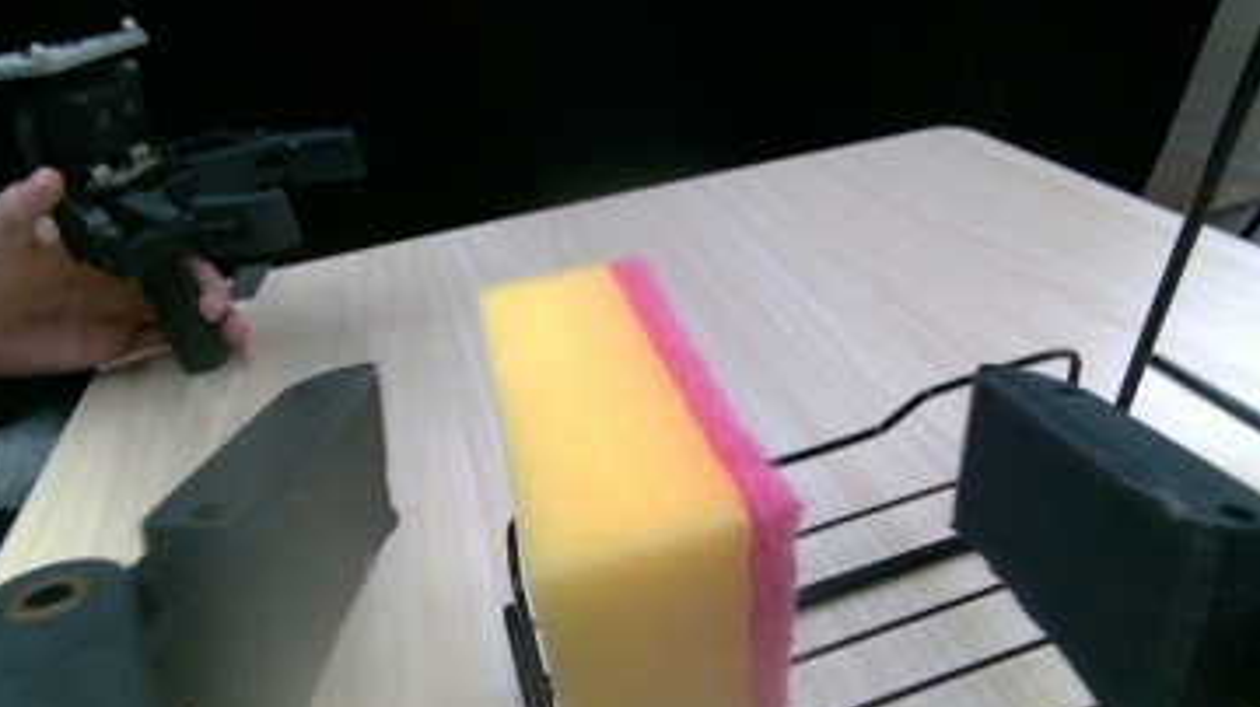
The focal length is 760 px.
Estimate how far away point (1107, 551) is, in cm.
7.3
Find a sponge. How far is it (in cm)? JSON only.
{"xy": [652, 502], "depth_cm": 8.4}
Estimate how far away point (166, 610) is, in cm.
6.5
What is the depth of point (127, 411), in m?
0.376
